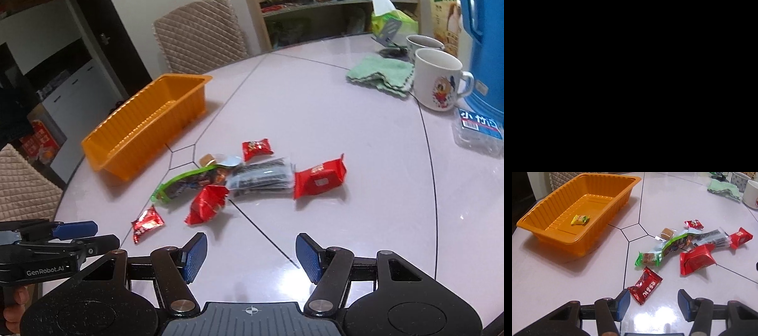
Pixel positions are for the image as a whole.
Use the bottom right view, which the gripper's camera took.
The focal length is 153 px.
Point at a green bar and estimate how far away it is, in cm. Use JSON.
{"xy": [648, 258], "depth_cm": 25.8}
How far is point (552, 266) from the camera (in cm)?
25.4
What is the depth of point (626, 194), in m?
0.35
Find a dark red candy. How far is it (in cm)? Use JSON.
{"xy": [645, 285], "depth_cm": 22.9}
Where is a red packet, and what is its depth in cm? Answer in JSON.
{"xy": [696, 259], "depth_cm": 24.5}
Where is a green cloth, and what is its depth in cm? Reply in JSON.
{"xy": [725, 189], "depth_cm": 46.2}
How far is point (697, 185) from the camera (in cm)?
52.0
